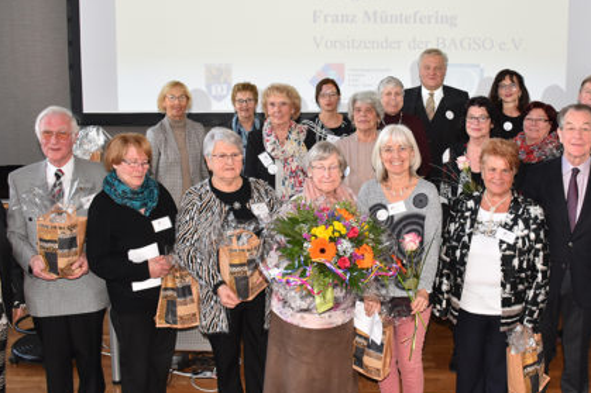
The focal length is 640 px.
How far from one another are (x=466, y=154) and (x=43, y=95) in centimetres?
443

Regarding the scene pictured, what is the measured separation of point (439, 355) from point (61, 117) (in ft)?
9.34

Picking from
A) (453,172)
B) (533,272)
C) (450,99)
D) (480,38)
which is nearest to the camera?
(533,272)

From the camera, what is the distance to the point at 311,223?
2.78 meters

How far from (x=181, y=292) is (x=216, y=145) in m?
0.75

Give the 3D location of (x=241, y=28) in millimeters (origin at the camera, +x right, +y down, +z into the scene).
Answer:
(-503, -1584, 6052)

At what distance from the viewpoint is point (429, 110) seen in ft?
15.2

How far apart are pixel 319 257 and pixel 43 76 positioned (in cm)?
472

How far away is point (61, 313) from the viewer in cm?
340

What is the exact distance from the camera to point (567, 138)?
10.1ft

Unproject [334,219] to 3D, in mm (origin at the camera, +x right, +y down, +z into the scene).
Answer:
(173, 97, 2800)

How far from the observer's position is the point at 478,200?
10.2 feet

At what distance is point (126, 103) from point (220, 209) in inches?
139

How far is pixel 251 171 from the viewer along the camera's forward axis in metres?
4.20

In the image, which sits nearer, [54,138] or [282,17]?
[54,138]

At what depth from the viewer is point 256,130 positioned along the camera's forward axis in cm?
439

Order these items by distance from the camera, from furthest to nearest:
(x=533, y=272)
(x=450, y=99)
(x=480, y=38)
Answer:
(x=480, y=38)
(x=450, y=99)
(x=533, y=272)

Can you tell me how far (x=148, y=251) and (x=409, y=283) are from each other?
1271 mm

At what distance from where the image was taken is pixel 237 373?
11.2 ft

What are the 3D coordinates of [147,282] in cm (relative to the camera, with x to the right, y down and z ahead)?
(-72, 42, 324)

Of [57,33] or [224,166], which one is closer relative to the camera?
[224,166]

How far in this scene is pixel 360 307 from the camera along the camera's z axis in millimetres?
3146

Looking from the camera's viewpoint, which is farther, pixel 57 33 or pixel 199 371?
pixel 57 33
